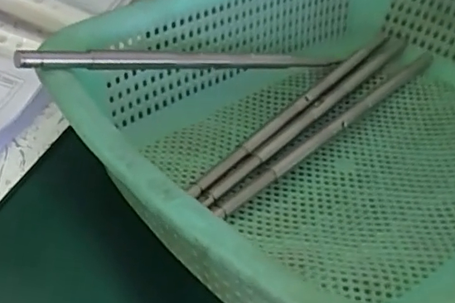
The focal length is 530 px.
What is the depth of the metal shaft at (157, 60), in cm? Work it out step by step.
Opposite edges: (13, 58), (342, 60)
Actual size ≈ 18.3 cm
Apparent size = √((342 − 13)² + (60 − 58)²) = 329 px
Distance = focal length × actual size / apparent size = 530 × 18.3 / 329 = 29.5 cm
